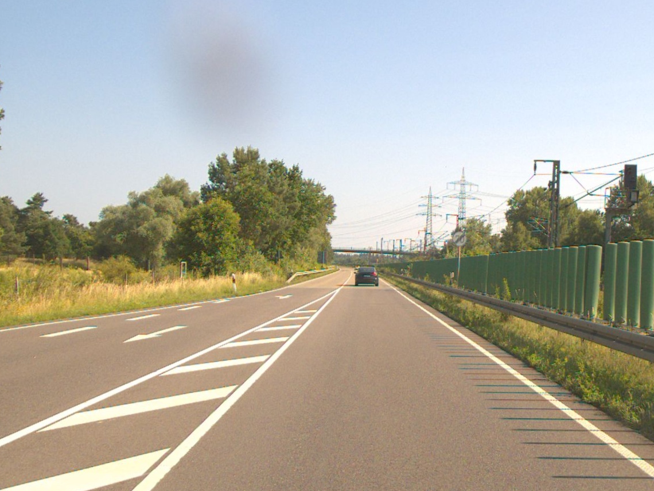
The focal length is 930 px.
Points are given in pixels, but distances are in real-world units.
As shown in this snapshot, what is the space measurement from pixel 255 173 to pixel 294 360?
63630mm

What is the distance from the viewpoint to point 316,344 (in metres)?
17.9

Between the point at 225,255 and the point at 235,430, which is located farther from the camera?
the point at 225,255

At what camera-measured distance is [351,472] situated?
6.86 meters

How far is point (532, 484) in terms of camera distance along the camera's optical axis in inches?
254

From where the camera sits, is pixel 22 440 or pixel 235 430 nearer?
pixel 22 440

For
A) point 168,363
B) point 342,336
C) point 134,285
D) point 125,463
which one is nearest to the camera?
point 125,463

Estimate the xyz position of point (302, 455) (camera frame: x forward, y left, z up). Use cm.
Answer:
(752, 20, -162)

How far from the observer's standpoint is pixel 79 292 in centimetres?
3201

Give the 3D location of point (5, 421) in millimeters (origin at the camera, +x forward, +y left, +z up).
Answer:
(9170, 3104, -1619)

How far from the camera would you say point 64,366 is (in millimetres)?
14065

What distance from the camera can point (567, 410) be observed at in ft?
32.1

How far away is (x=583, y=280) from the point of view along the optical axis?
54.6 ft

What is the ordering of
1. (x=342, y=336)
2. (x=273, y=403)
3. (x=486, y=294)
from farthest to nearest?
(x=486, y=294)
(x=342, y=336)
(x=273, y=403)

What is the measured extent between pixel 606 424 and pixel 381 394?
2900 millimetres

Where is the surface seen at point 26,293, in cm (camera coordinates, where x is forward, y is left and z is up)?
(3005, 949, -144)

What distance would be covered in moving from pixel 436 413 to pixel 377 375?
346cm

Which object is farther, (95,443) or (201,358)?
(201,358)

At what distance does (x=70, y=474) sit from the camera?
22.3 feet

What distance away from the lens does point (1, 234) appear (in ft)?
94.8

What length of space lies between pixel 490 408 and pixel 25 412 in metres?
4.90

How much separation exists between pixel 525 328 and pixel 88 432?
46.2 feet

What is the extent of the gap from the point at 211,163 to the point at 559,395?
69.2 metres
